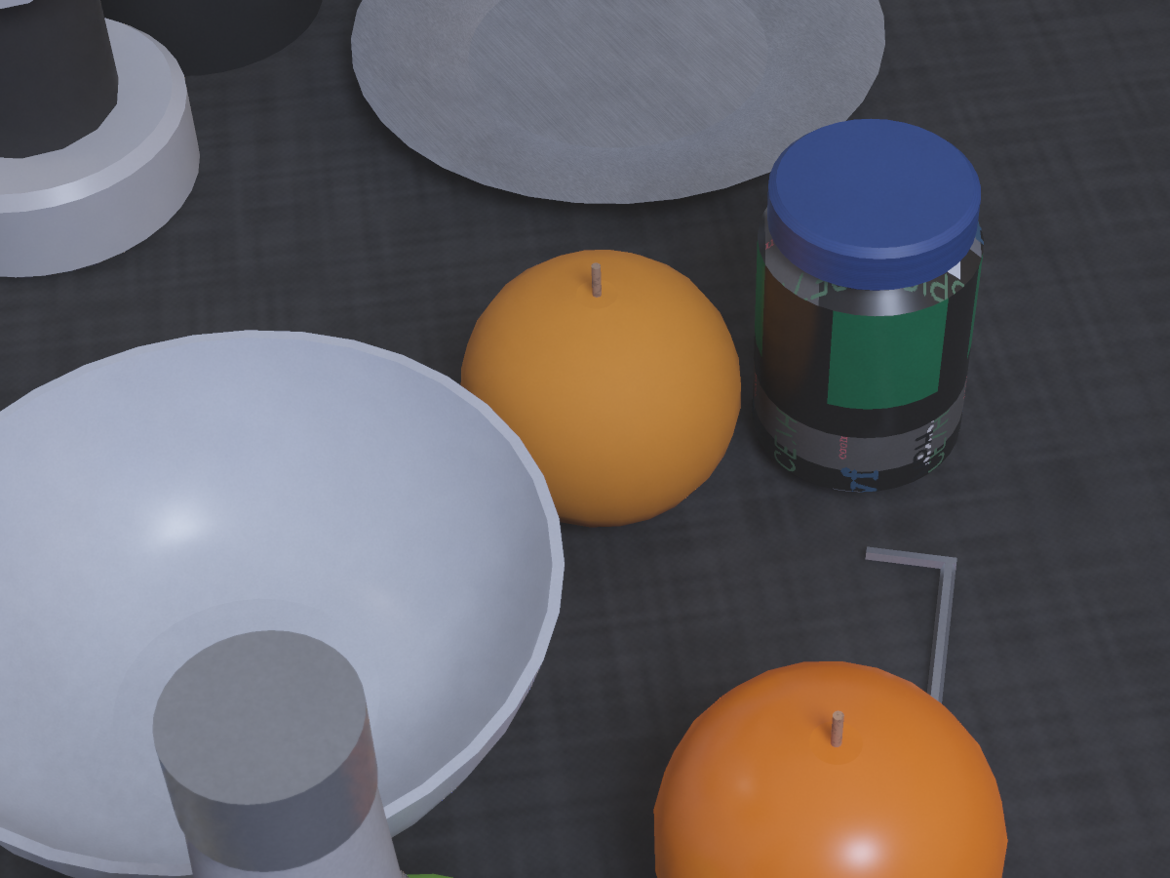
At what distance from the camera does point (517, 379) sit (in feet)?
1.965

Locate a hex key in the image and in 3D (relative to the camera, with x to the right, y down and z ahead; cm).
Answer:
[941,606], at (9.7, 4.6, 61.5)

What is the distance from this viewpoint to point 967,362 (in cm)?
63.1

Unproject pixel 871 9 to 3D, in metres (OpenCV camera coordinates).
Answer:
(0.099, -0.149, 0.780)

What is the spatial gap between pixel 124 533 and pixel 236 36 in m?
0.230

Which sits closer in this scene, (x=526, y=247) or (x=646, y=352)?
(x=646, y=352)

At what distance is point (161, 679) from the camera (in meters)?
0.606

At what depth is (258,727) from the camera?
316 mm

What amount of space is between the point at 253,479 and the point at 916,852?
23.1 centimetres

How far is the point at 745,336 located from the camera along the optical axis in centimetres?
69.3

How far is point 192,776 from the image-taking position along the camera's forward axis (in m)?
0.310

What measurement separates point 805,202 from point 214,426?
0.574 feet

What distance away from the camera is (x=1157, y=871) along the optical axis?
56.0cm

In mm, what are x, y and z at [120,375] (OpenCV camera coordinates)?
(-127, -17, 615)

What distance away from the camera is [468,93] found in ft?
2.524

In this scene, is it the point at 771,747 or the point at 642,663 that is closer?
the point at 771,747

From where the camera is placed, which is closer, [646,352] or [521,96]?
[646,352]

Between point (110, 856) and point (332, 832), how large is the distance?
251mm
